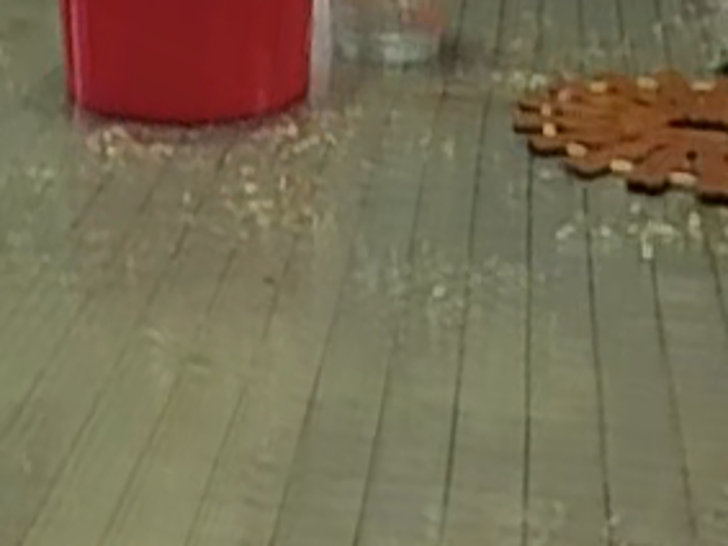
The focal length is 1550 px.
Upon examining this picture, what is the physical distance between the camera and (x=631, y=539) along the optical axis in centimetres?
50.0

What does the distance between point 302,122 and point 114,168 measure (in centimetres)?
11.4

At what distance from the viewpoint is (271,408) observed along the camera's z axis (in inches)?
22.45

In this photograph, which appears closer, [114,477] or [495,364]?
[114,477]

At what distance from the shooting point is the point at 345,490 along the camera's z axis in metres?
0.521

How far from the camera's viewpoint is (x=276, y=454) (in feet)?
1.779

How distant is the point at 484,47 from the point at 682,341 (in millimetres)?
444

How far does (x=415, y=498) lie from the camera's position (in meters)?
0.517

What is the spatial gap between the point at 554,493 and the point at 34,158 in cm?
38.2

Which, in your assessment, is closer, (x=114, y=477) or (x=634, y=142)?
(x=114, y=477)

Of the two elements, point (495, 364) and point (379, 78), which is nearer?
point (495, 364)

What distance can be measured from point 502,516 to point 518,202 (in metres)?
0.279

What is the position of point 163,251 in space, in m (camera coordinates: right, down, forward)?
(-0.092, -0.010, 0.705)

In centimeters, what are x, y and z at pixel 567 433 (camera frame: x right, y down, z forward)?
(7.2, 5.7, 56.3)

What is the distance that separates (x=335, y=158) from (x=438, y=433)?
0.937 ft

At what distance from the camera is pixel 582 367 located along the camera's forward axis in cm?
60.8

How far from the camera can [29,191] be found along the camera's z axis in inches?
30.23

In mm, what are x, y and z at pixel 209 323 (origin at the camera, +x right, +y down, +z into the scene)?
(-64, 21, 639)

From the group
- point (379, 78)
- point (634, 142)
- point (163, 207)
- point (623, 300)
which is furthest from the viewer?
point (379, 78)

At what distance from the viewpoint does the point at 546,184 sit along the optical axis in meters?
0.789

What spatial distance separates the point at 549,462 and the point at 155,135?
36.2cm

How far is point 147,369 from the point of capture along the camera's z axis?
0.601 m

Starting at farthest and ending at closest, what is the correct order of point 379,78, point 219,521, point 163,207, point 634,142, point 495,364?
1. point 379,78
2. point 634,142
3. point 163,207
4. point 495,364
5. point 219,521
